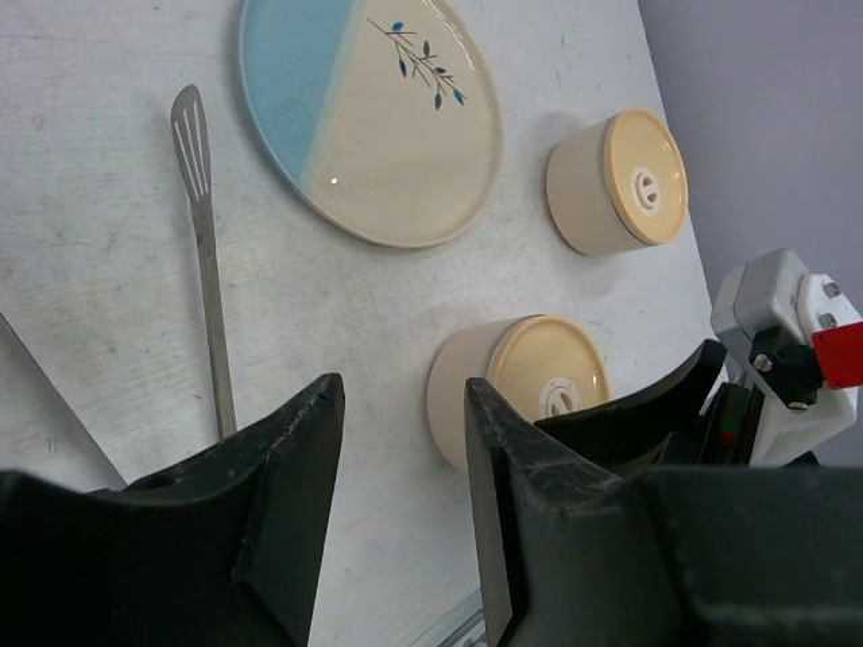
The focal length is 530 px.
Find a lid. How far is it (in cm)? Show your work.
Location: (645, 174)
Opposite edges: (624, 112), (667, 241)
Span in the image = √((667 − 624)² + (241 − 112)²) = 136 px
Real span ≈ 11.1 cm
Depth = focal length × real span / span in the image = 530 × 11.1 / 136 = 43.3 cm
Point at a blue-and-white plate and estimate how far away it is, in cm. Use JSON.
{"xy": [372, 95], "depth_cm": 35.5}
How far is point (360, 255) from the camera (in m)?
0.348
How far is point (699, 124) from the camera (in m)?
0.629
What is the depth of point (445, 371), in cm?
35.8
